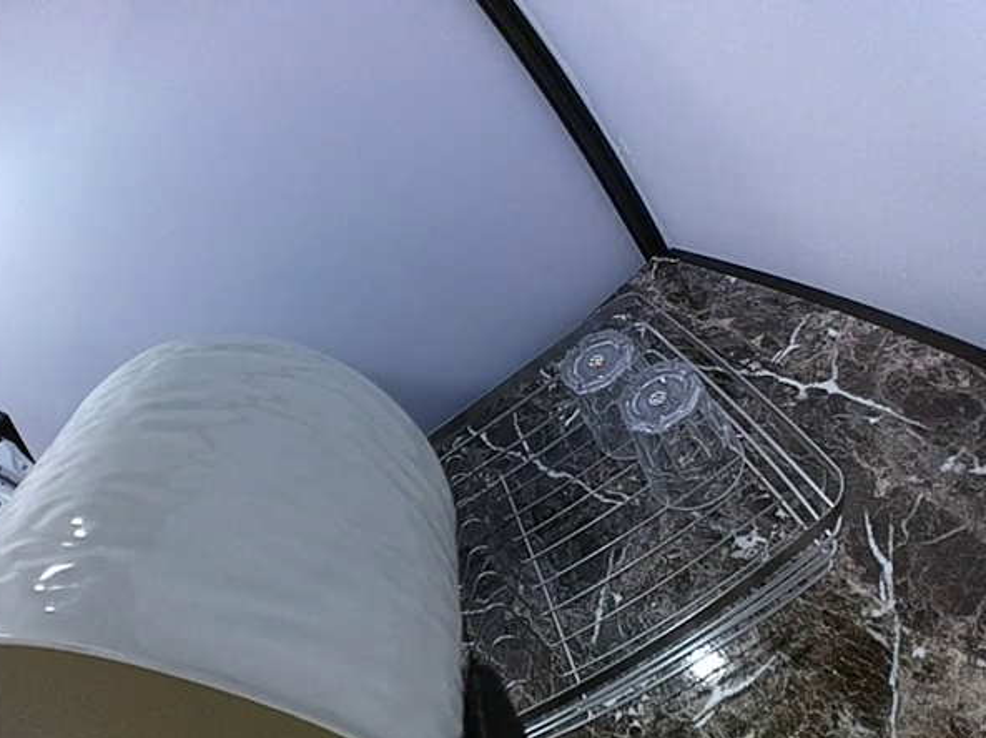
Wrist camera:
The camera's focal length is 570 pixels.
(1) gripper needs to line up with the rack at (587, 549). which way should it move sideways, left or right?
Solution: right
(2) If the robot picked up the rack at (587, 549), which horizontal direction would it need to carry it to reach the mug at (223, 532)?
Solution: left
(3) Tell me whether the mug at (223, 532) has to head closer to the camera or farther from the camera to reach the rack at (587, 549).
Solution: farther
